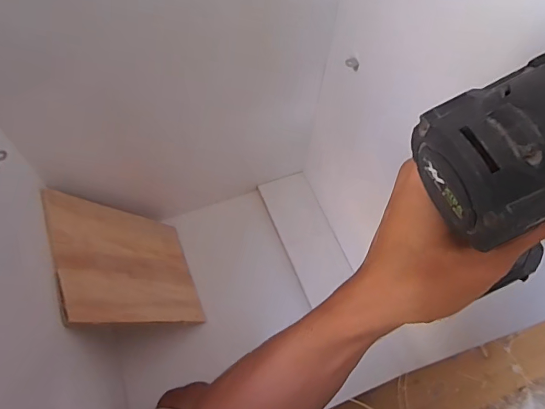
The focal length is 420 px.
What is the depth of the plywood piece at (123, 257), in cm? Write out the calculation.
Endpoints: (41, 191), (204, 320)
Real size ≈ 34.5 cm
Size in pixels = √((204 − 41)² + (320 − 191)²) = 208 px
Distance = focal length × real size / size in pixels = 420 × 34.5 / 208 = 69.7 cm
